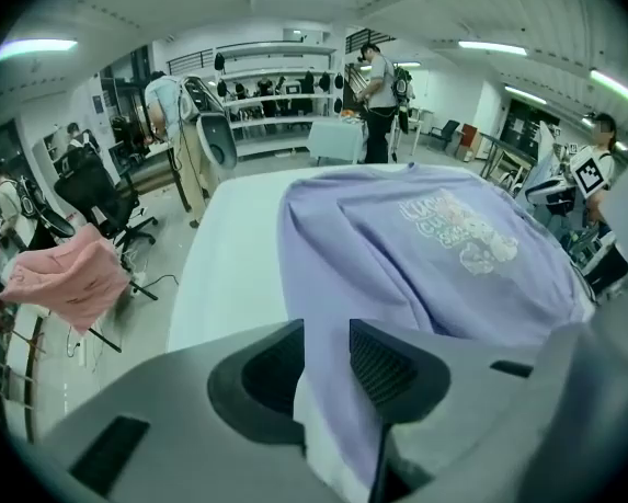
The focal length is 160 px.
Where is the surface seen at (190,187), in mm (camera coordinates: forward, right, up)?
(1147, -1035, 506)

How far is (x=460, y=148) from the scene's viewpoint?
2930mm

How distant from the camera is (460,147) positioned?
9.598 ft

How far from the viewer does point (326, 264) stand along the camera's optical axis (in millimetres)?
174

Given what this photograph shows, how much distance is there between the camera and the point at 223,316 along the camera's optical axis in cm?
14.1

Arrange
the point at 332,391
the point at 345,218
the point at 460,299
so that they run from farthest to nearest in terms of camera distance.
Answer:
the point at 345,218, the point at 460,299, the point at 332,391

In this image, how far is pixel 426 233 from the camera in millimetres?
193

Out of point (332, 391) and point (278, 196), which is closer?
point (332, 391)

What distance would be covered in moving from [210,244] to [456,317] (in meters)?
0.293

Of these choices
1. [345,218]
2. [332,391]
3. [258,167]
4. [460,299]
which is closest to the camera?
[332,391]

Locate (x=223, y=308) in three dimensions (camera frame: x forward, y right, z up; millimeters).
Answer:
(146, -87, -55)

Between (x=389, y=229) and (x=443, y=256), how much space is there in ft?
0.248

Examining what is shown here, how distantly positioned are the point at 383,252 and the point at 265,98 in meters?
3.054

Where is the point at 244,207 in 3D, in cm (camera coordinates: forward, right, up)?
(25.5, -11.4, 7.0)

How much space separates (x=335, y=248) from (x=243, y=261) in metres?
0.105

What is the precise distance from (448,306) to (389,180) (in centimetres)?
26.0

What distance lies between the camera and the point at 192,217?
155.4 centimetres

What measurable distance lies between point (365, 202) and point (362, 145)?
2.088 meters

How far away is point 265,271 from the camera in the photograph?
0.173 meters

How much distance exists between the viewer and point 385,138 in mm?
1777

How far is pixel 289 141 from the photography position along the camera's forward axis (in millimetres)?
2627

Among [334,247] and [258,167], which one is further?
[258,167]

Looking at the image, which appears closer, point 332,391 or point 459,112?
point 332,391
